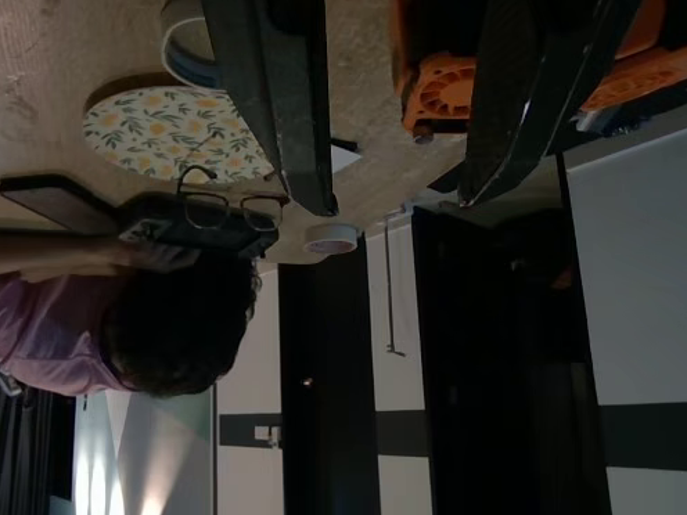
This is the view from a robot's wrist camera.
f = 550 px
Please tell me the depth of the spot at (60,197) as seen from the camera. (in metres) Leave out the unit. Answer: 0.619
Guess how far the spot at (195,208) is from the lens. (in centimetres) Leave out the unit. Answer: 68.9
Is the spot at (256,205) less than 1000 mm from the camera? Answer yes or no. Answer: Yes.
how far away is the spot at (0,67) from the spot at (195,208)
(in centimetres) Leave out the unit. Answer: 29.6
